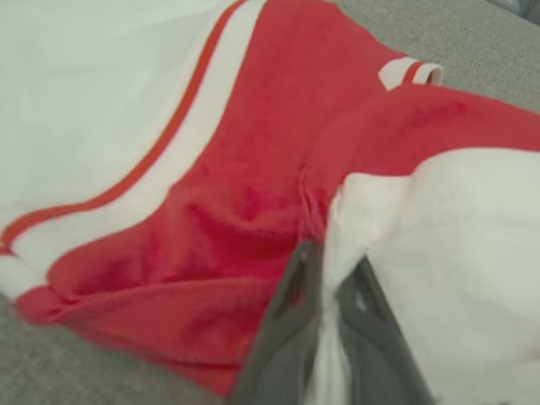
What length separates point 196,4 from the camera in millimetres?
171

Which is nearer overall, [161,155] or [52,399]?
[52,399]

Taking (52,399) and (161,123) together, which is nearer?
(52,399)

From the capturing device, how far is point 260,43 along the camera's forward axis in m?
0.15

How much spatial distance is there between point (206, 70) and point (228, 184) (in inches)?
1.70

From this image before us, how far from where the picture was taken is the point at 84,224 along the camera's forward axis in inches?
4.88

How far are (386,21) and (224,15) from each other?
79mm

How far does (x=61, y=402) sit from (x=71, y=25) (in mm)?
127

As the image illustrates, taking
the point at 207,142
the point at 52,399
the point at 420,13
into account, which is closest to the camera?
the point at 52,399

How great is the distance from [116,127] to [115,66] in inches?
1.03

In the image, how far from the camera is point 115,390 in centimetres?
10.4

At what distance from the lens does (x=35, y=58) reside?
0.514 feet

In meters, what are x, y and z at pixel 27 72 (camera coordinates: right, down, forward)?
(-0.080, -0.043, 0.153)

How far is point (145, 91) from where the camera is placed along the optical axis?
14.7 cm

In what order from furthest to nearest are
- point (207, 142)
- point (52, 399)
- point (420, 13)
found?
point (420, 13)
point (207, 142)
point (52, 399)

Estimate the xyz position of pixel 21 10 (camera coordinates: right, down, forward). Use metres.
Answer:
(-0.090, -0.069, 0.168)

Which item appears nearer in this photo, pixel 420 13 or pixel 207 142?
pixel 207 142

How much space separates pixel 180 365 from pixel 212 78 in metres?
0.09

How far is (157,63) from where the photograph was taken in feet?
0.50

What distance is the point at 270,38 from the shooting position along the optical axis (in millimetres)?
146

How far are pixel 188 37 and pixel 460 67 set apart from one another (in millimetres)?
109

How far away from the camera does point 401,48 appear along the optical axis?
18.1 centimetres

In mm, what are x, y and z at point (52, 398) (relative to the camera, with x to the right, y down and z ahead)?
(-49, 45, 103)
